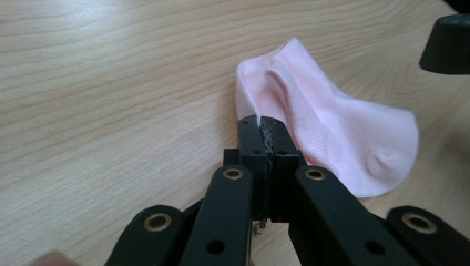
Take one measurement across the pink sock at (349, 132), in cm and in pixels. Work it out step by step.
True size ≈ 10.9 cm
Opposite edges: (241, 63), (409, 171)
Apparent size = √((409 − 241)² + (171 − 63)²) = 200 px
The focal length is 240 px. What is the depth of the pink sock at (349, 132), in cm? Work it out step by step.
Distance = focal length × true size ÷ apparent size = 240 × 10.9 ÷ 200 = 13.1 cm
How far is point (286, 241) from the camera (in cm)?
10.5
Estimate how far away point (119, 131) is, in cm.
10.4
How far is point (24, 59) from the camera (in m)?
0.10
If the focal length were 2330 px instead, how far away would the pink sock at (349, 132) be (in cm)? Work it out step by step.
Distance = focal length × true size ÷ apparent size = 2330 × 10.9 ÷ 200 = 127.0 cm
